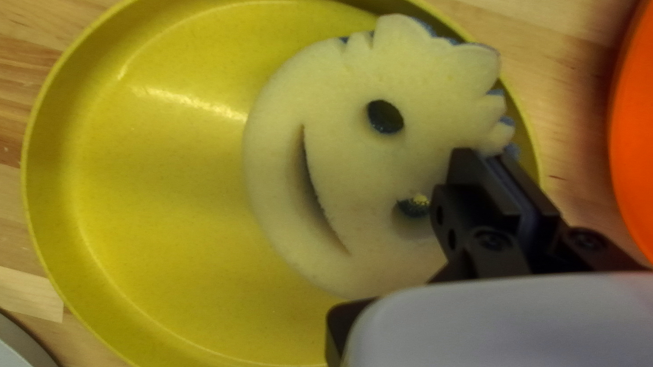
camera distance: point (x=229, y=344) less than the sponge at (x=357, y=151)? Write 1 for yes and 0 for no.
0
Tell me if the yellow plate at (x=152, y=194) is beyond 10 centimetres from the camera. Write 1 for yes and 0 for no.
1
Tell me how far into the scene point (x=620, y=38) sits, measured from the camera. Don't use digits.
Twenty-one centimetres
